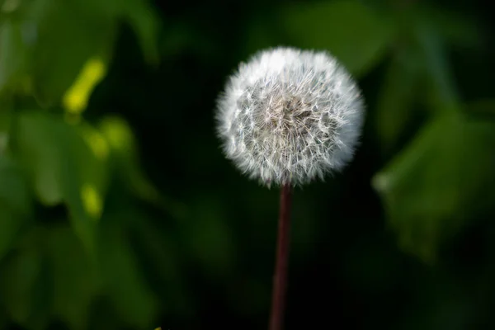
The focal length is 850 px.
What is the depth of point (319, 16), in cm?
40.8
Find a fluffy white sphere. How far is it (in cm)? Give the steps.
Location: (290, 115)
Edges: (218, 134), (361, 101)
Size in the image = sqrt((361 - 218)^2 + (134 - 101)^2) = 147 px
Real size ≈ 4.8 cm
Distance from the camera = focal length * real size / size in the image = 850 * 4.8 / 147 = 27.8 cm
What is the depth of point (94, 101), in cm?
42.5
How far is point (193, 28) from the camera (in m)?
0.41
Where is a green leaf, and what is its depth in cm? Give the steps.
Location: (63, 167)
Edges: (29, 111), (91, 250)
Size in the image = sqrt((91 - 29)^2 + (250 - 111)^2) = 152 px
Real size ≈ 6.1 cm
Distance from the camera = focal length * real size / size in the image = 850 * 6.1 / 152 = 34.1 cm
